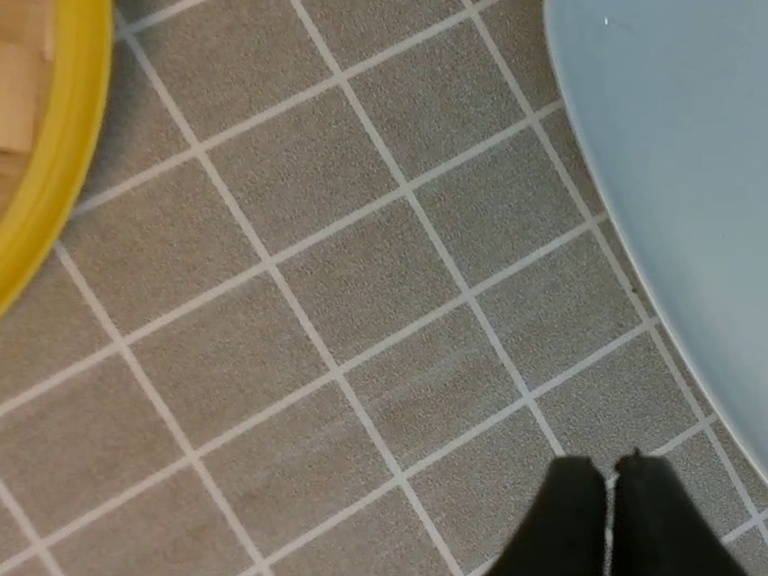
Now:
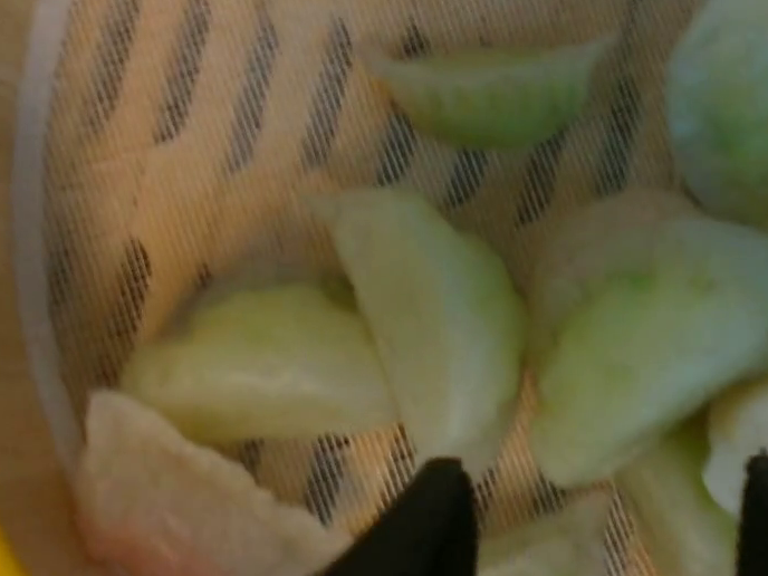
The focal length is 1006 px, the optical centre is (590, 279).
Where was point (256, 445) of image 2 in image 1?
out of view
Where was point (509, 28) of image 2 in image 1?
out of view
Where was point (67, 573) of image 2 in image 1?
out of view
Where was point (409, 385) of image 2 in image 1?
out of view
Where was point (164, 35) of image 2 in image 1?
out of view
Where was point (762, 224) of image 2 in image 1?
out of view
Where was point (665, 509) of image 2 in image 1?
out of view
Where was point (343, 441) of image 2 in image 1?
out of view
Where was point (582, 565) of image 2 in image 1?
out of view
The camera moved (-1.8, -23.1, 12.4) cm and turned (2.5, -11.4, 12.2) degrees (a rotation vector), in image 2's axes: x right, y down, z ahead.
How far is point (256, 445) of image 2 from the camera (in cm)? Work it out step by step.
Match in image 1: out of view, so can't triangulate
Depth ≈ 17.6 cm
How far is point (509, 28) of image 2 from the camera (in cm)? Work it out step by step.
Match in image 1: out of view, so can't triangulate
Depth ≈ 18.5 cm
